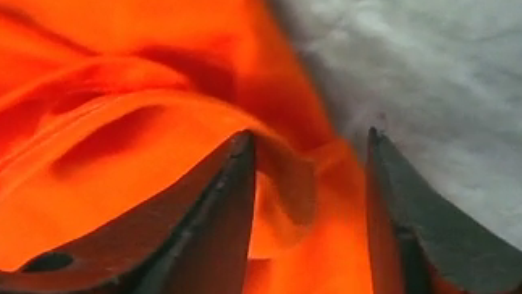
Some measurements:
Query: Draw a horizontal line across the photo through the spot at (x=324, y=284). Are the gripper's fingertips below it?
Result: No.
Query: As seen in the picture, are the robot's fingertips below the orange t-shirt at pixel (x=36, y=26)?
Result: Yes.
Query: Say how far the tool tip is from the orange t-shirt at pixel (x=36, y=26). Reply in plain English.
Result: Close to 9.8 centimetres.
